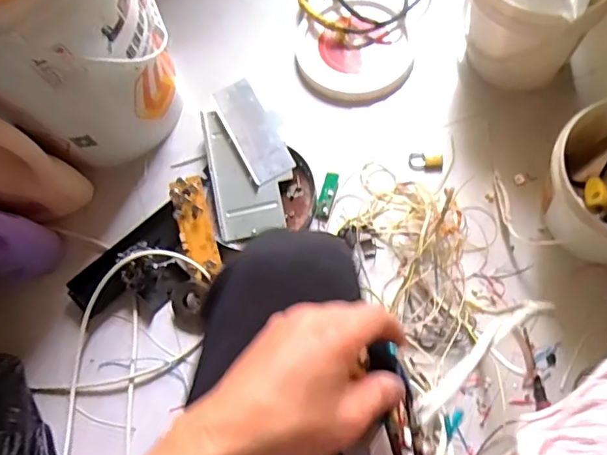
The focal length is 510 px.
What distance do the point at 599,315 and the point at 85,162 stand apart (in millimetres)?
872

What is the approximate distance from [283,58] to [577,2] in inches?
20.07

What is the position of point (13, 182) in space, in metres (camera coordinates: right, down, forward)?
(-0.430, -0.067, 0.849)

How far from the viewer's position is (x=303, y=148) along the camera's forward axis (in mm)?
897

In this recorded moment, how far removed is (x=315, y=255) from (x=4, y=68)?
0.557m

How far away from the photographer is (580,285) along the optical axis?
0.748 meters

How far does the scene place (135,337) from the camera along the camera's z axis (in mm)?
853

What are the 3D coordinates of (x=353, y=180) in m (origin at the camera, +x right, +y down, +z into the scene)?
(0.090, -0.080, 0.879)

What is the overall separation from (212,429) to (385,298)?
0.561 m

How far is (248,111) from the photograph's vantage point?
0.922 m

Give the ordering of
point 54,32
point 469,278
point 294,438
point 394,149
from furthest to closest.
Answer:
point 394,149, point 469,278, point 54,32, point 294,438

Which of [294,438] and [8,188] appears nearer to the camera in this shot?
[294,438]

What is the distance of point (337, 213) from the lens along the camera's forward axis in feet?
2.829

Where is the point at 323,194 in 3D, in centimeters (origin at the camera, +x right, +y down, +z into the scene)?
(3.8, -5.5, 87.1)

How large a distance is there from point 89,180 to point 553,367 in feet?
2.690

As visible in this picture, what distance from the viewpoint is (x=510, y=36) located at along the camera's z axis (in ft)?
2.495

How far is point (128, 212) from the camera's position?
0.956 meters

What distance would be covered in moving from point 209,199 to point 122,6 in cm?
30.0

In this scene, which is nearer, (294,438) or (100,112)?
(294,438)

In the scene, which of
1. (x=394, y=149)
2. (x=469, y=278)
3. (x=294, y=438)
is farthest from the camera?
(x=394, y=149)

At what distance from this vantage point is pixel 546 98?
36.25 inches

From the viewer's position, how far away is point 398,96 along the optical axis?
3.074 feet
